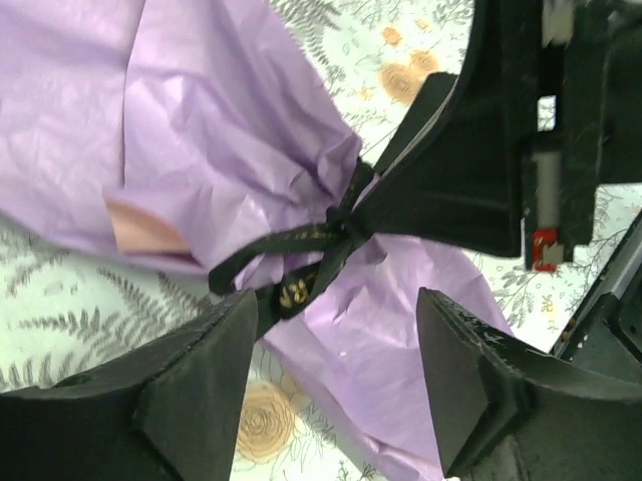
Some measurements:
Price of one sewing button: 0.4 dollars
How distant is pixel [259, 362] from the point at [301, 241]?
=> Around 8.2 cm, point to point.
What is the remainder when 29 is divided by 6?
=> The remainder when 29 is divided by 6 is 5.
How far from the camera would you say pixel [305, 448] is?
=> About 23.6 cm.
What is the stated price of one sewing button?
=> The stated price of one sewing button is 0.4 dollars.
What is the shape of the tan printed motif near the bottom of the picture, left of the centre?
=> Roughly round.
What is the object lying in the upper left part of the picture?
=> It is a piece of crumpled light purple fabric.
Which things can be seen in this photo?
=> The photo shows a purple cloth, black gripper parts, and a pale surface printed with a plant and flower pattern.
